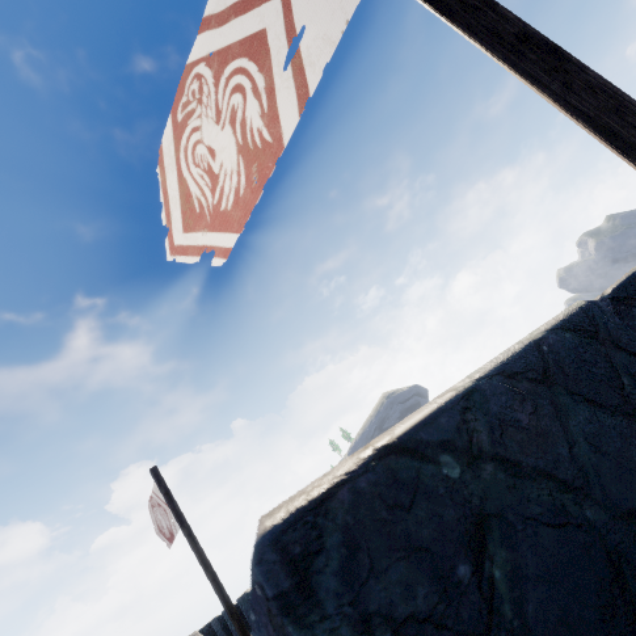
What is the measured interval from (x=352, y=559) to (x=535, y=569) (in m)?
0.32

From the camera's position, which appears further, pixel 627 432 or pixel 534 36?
pixel 534 36

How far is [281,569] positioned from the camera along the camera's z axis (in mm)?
544

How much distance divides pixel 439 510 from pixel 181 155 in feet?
13.3

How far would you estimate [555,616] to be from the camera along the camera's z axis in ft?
1.96

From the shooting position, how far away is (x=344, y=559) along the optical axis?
559 millimetres

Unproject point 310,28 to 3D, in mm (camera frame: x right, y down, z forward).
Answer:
(-42, -1893, 2896)

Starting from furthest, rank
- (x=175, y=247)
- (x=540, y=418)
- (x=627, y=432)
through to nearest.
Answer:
(x=175, y=247) > (x=627, y=432) > (x=540, y=418)

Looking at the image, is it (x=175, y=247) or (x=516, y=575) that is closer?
(x=516, y=575)

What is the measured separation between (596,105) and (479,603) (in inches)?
81.8

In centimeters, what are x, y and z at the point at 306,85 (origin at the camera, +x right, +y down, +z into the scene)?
(-7, -157, 297)

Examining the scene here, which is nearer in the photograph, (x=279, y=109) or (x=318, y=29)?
(x=318, y=29)

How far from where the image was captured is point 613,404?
39.2 inches

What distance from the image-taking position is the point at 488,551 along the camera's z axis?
63cm

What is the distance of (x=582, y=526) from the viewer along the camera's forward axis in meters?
0.73

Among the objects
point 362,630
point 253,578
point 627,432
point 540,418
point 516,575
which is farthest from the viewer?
point 627,432

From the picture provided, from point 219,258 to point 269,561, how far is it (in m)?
3.48

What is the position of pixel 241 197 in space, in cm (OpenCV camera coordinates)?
(-61, -97, 354)

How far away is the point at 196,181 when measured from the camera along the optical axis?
12.8 ft

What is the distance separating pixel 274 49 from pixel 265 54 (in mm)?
95

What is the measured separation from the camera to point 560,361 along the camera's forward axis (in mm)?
1038

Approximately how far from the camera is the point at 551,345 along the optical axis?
107 cm

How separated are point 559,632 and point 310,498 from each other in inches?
16.8
